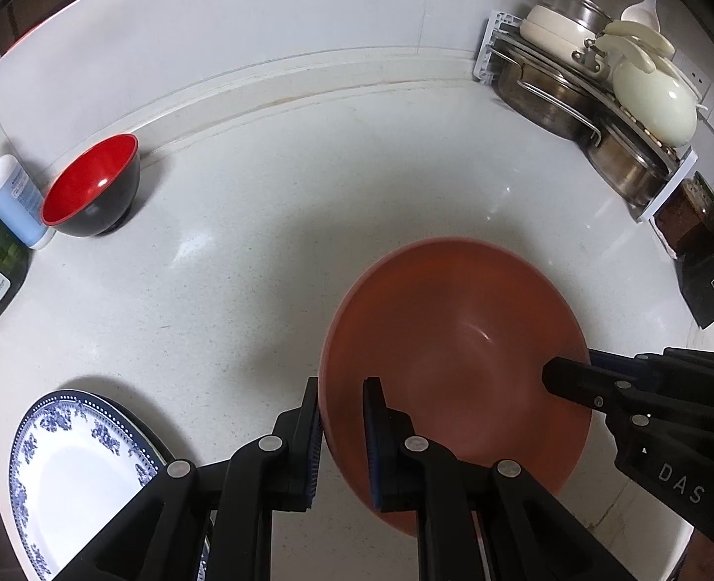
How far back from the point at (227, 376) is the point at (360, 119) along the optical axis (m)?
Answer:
Roughly 0.151 m.
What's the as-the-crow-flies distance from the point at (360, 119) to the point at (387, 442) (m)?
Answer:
Roughly 0.355 m.
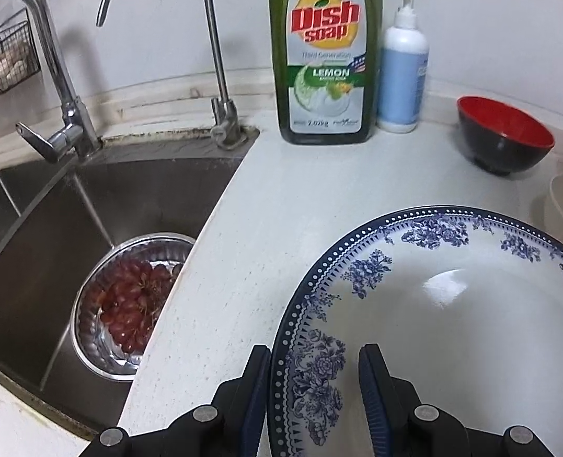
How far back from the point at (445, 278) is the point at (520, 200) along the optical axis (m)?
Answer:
Roughly 0.127 m.
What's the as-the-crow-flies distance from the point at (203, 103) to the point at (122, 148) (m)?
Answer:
Roughly 0.144 m.
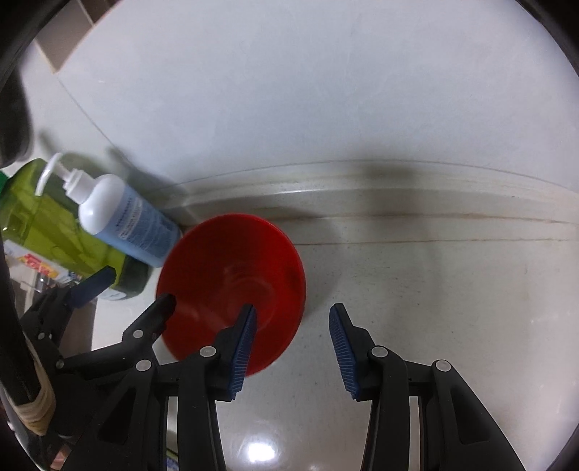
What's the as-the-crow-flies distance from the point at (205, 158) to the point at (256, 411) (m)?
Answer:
Roughly 0.233 m.
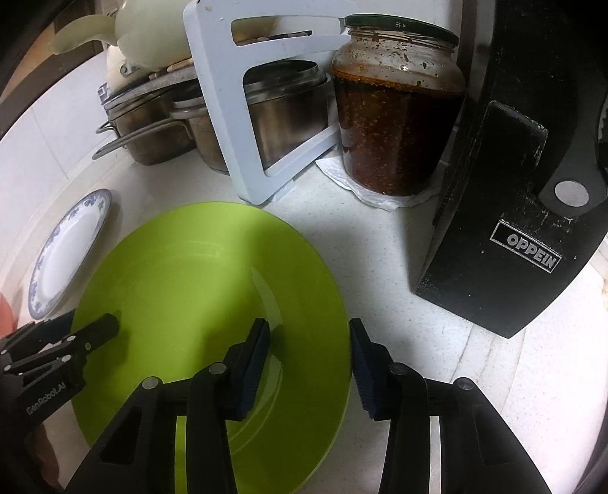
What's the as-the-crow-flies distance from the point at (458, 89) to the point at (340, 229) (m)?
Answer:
Roughly 0.136 m.
